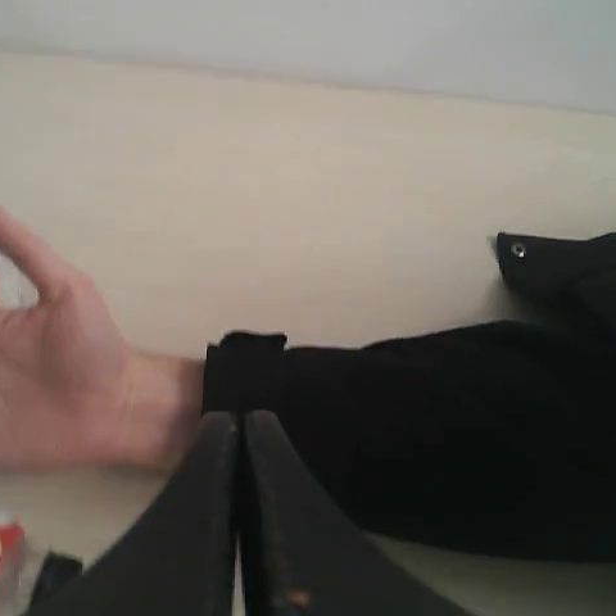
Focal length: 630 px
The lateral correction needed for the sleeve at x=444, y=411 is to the right.
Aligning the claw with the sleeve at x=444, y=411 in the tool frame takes 0.109 m right and 0.105 m down.
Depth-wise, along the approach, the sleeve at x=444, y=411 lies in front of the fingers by 0.186 m.
